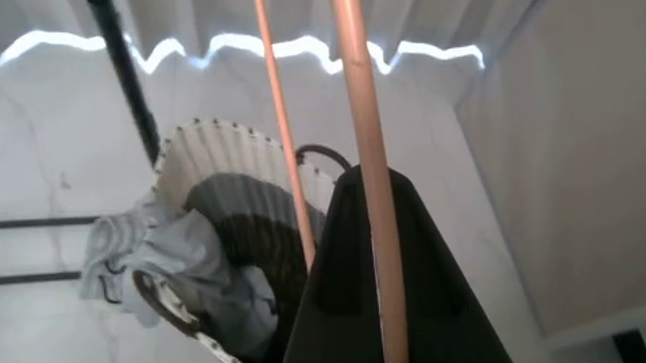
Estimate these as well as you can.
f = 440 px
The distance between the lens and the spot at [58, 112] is 126.9 cm.
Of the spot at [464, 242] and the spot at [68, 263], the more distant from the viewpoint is the spot at [464, 242].
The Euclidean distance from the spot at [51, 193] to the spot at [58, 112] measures 26.5 cm.
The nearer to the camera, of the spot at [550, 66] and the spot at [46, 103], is the spot at [550, 66].
